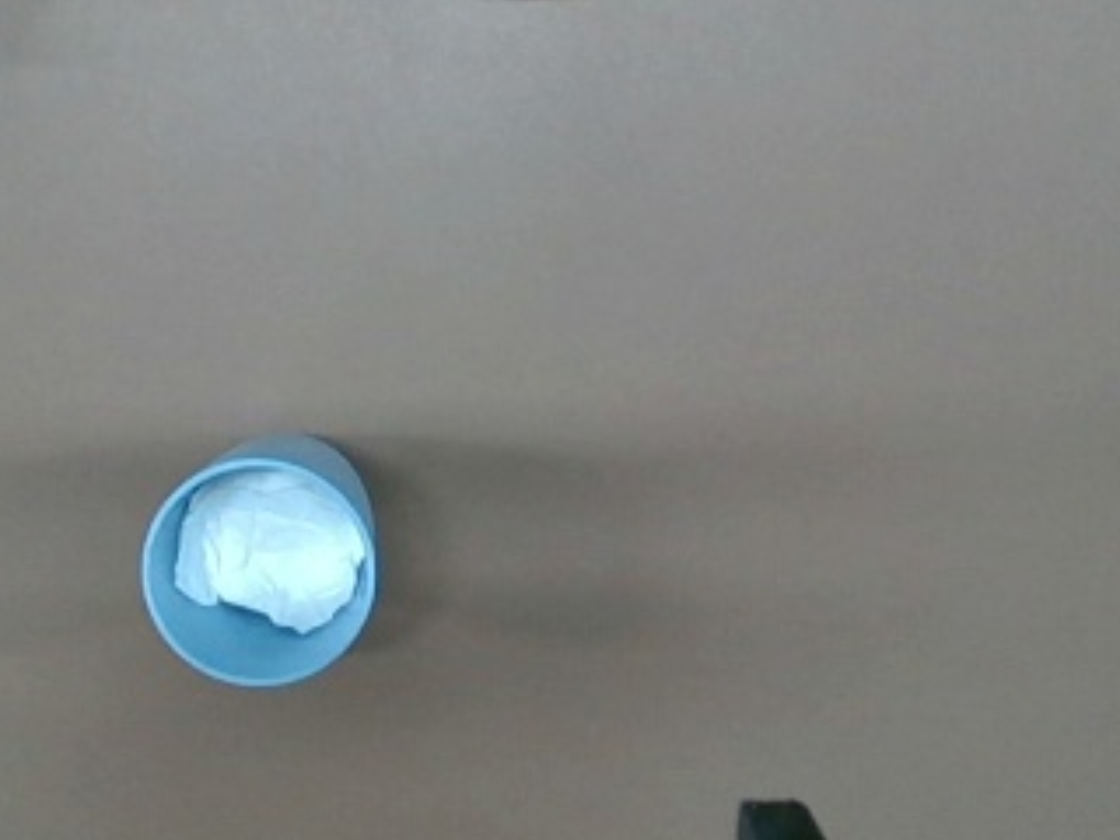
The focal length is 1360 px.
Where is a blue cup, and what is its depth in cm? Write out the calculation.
Location: (232, 645)
Edges: (145, 560), (376, 560)
Size in the image = 376 - 145 = 231 px
True size ≈ 8.4 cm
Depth = focal length · true size / size in the image = 1360 · 8.4 / 231 = 49.5 cm
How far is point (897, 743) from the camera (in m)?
0.57
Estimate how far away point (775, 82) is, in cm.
53.6
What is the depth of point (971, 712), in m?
0.56
